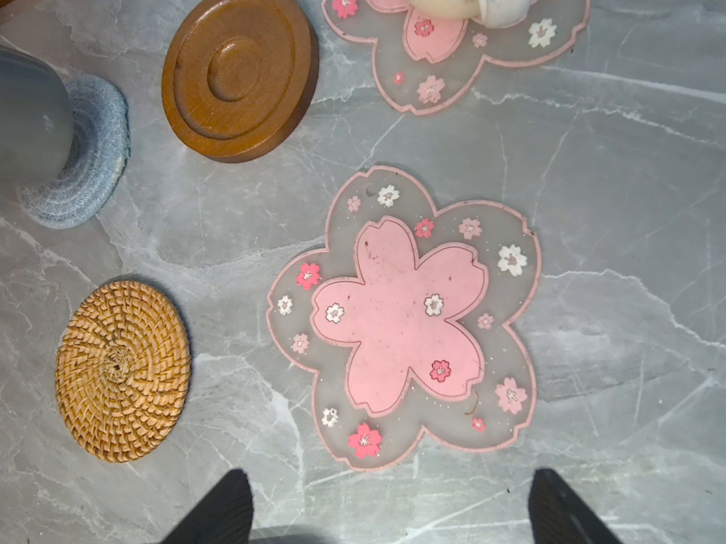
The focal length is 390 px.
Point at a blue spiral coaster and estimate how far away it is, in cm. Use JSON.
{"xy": [87, 170], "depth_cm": 27.6}
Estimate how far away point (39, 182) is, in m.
0.258
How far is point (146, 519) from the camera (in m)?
0.243
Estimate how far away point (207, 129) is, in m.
0.249
